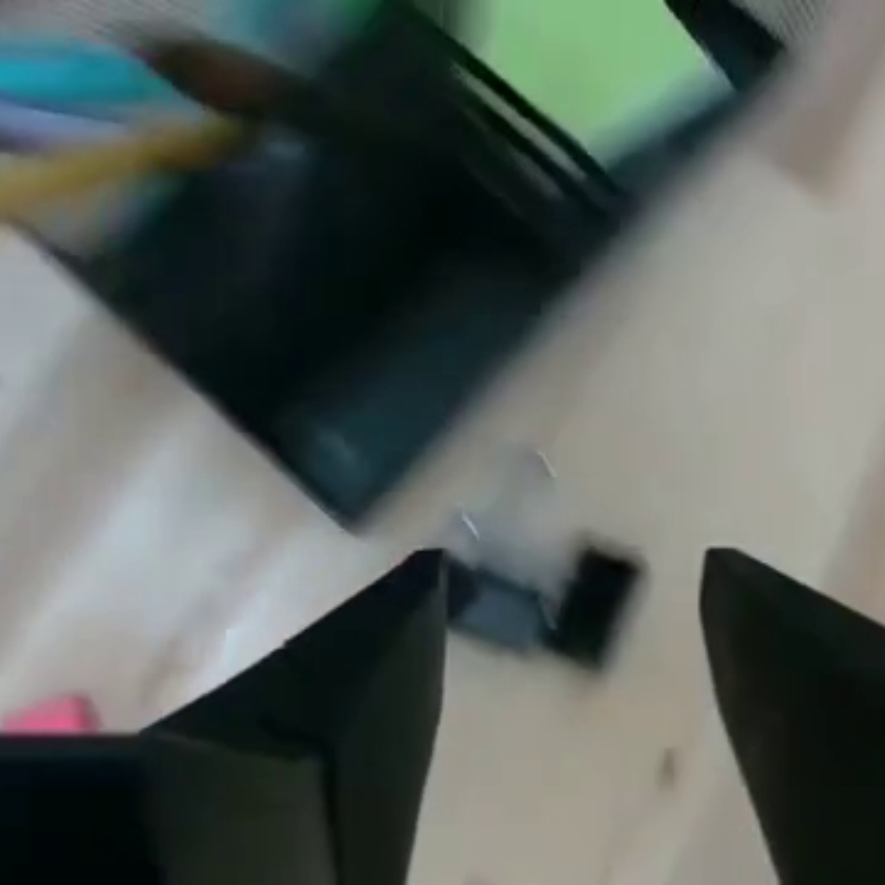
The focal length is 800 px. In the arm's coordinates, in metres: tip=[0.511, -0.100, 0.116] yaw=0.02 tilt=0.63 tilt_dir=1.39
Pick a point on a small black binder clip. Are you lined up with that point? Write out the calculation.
Small black binder clip: at (542, 603)
Spot straight below the gripper: (487, 628)
Offset right in the picture ≈ 0.015 m
Offset up in the picture ≈ 0.007 m
Picture right, in the arm's axes = (cos(yaw), sin(yaw)) = (cos(0.02), sin(0.02)) = (1.000, 0.020)
Picture up, in the arm's axes = (-sin(yaw), cos(yaw)) = (-0.020, 1.000)
Move = offset right * picture right + offset up * picture up = 0.015 * (1.000, 0.020) + 0.007 * (-0.020, 1.000) = (0.015, 0.007) m
Target = tip + move = (0.511, -0.100) + (0.015, 0.007) = (0.526, -0.093) m
Length of the move = sqrt(0.015^2 + 0.007^2) = 0.017 m
Lined up (within 0.02 m)? 0.017 < 0.02, so yes
